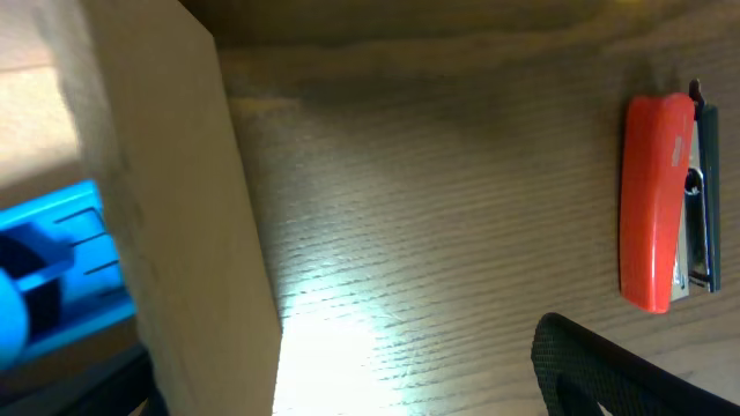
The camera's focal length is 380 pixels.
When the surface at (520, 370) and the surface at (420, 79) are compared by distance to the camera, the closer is the surface at (420, 79).
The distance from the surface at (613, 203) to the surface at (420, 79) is 12cm.
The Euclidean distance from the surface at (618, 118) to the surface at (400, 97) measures 11cm.
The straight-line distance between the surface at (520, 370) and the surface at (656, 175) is 12cm.
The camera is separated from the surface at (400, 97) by 16cm.
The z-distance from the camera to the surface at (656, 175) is 17cm.
